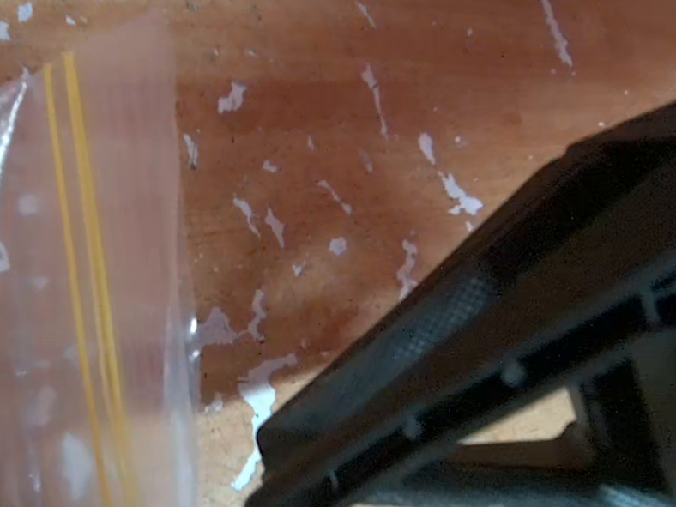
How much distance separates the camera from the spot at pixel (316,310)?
The estimated depth of the spot at pixel (316,310) from the camera is 169 millimeters.

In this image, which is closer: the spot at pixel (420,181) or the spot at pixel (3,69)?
Between the spot at pixel (420,181) and the spot at pixel (3,69), the lens is nearest to the spot at pixel (3,69).

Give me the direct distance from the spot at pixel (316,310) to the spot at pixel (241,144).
The distance separating the spot at pixel (316,310) and the spot at pixel (241,144) is roughly 49 millimeters.

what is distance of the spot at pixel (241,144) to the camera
The spot at pixel (241,144) lies at roughly 164 millimeters from the camera.

